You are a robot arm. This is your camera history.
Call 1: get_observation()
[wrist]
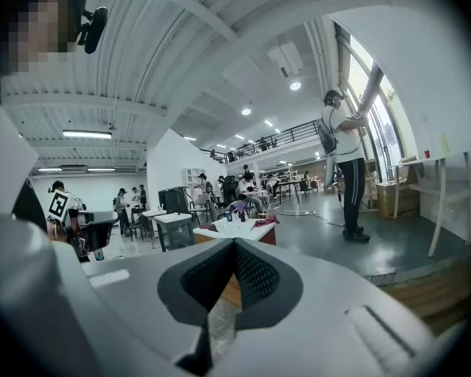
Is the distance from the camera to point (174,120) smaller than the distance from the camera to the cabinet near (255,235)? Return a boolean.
False
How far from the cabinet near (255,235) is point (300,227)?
Roughly 5.0 feet.
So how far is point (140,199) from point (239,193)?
Looks like 15.6 feet.
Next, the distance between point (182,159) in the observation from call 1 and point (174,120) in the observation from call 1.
Around 9.1 feet.
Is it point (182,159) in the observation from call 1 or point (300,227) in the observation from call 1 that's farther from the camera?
It's point (182,159) in the observation from call 1.
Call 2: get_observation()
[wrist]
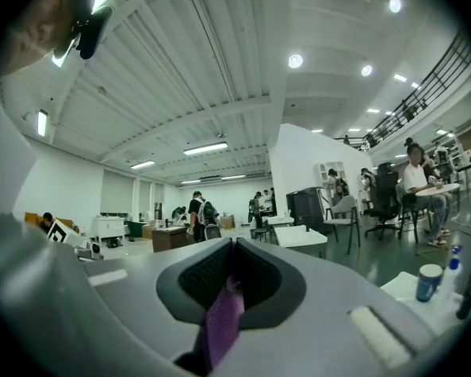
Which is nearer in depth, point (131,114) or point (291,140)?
Should be point (131,114).
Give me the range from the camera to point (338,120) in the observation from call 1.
3.1 feet, roughly.
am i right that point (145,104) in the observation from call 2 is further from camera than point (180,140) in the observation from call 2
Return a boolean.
False
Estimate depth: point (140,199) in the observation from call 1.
I'd estimate 15.5 feet.
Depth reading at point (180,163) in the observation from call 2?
13.7 feet.
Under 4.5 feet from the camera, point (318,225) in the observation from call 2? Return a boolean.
False
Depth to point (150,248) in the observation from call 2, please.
9.5 feet from the camera.
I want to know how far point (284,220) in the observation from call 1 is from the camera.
I'd say 8.0 feet.
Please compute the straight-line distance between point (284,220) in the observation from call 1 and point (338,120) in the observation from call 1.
That's roughly 6.7 feet.
